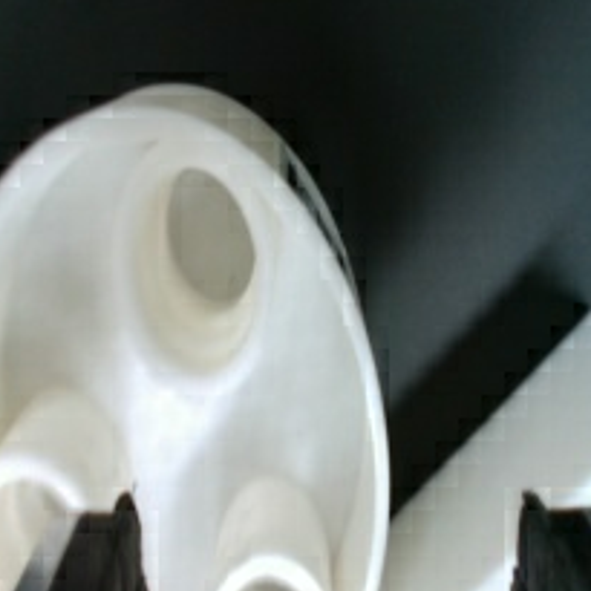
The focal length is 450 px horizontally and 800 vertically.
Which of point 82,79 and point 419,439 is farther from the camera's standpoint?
point 419,439

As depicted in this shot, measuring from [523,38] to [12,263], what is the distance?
4.92 inches

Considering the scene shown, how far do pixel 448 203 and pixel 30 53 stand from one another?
106 millimetres

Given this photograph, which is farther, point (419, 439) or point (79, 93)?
point (419, 439)

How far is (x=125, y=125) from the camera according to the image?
0.083 metres

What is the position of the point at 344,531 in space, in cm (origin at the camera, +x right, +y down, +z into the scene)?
(1.3, 3.4, 11.7)

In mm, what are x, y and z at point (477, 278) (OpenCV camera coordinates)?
(50, -3, 124)

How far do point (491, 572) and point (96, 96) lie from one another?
4.55 inches

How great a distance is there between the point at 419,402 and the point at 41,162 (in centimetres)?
10.0

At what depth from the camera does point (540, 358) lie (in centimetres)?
12.8

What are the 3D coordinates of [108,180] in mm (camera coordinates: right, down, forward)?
(-43, -15, 105)

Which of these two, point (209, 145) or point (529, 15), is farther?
point (529, 15)

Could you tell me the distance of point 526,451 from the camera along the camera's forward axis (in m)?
0.118

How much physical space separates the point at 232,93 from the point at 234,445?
0.167 ft

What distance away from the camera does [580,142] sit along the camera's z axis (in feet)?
0.382

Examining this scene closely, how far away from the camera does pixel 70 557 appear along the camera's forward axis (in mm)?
71

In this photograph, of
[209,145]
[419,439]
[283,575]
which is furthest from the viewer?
[419,439]

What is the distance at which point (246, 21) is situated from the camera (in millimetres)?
110

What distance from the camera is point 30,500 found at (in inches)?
4.79

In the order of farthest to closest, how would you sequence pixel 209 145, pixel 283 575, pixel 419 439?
pixel 419 439 > pixel 283 575 > pixel 209 145

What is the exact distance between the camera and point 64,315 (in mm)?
115

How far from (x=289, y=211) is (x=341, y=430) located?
1.56 inches

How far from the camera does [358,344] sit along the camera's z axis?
92mm
